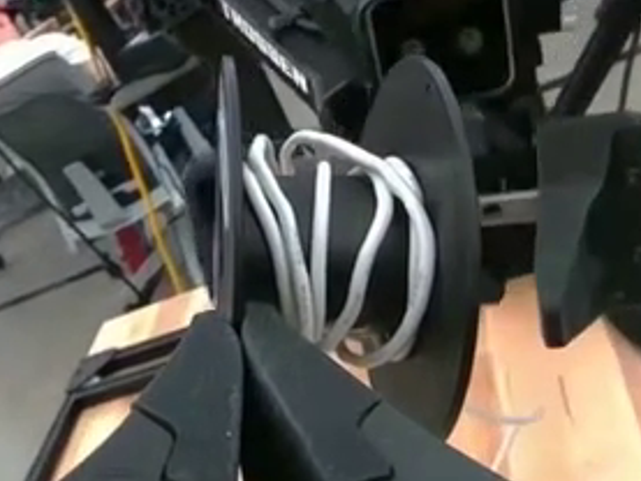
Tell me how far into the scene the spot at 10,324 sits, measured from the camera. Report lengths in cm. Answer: 321.9
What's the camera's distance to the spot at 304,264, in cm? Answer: 14.3
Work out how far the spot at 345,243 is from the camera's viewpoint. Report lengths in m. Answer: 0.152
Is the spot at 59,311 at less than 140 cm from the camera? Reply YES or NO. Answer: NO
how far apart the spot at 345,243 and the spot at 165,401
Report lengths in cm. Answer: 8.4
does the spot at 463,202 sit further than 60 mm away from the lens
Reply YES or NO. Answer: YES
